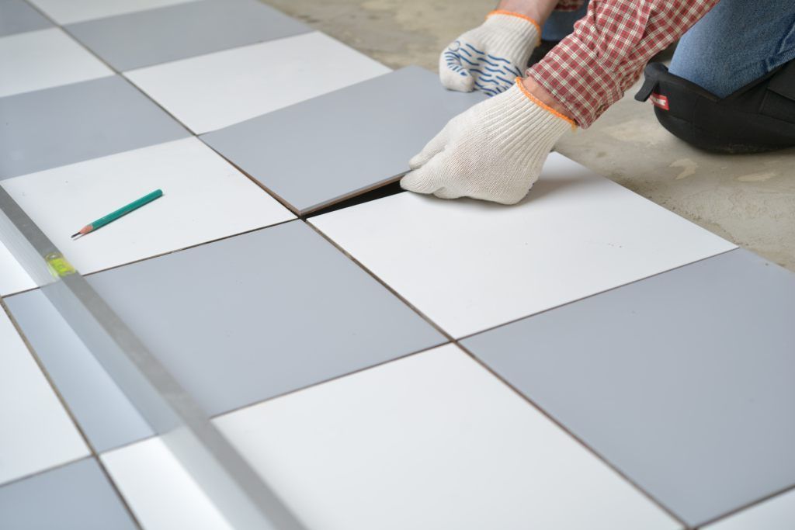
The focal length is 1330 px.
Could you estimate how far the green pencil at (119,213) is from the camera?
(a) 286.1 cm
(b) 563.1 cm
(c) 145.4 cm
(c) 145.4 cm
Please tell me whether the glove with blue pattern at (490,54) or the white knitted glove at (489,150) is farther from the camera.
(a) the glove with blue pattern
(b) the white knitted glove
(a) the glove with blue pattern
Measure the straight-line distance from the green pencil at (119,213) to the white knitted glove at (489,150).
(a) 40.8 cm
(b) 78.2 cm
(a) 40.8 cm
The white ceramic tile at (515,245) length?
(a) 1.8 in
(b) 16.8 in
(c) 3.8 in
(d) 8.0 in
(b) 16.8 in
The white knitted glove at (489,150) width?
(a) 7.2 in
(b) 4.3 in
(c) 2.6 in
(b) 4.3 in
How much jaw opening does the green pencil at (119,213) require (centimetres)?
0.8 cm.
